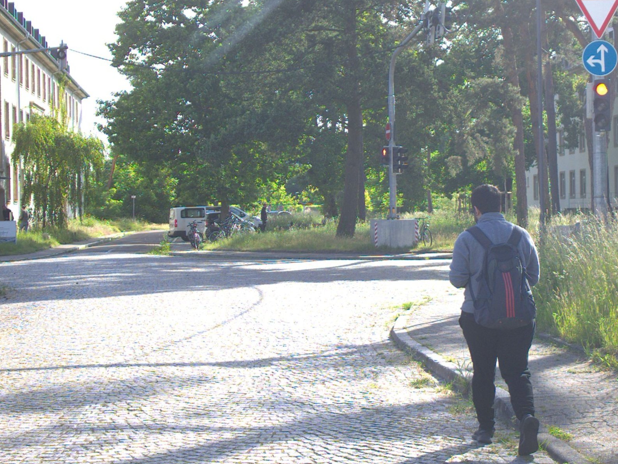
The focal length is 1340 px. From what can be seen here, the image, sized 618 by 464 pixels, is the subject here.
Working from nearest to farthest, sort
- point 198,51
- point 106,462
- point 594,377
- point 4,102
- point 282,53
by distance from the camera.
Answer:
1. point 106,462
2. point 594,377
3. point 282,53
4. point 198,51
5. point 4,102

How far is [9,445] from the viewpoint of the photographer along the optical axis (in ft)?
29.5

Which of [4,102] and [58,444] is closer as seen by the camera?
[58,444]

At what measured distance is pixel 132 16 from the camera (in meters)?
66.2

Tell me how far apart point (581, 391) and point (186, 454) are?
357 cm

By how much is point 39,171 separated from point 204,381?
62.8 m

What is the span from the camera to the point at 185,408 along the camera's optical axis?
1051 cm

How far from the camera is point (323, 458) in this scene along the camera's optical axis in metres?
8.36

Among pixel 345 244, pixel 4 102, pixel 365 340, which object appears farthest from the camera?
pixel 4 102

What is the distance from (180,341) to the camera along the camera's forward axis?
15.7 m

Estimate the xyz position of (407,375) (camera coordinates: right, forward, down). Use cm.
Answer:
(94, 1288, 137)

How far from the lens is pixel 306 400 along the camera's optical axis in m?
11.1

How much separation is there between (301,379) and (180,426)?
292 centimetres

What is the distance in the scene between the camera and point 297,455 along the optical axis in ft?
27.8

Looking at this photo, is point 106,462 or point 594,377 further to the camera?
point 594,377

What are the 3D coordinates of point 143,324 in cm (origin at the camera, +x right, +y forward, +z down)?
(-223, 1810, 125)

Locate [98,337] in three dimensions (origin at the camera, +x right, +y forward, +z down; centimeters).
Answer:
(-260, 1649, 130)

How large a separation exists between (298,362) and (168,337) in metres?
2.85

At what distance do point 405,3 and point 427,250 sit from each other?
8.33 meters

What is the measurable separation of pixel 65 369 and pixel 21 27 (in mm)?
63562

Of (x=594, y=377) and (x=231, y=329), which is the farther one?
(x=231, y=329)

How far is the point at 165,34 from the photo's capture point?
205 ft

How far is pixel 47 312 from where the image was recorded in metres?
21.1
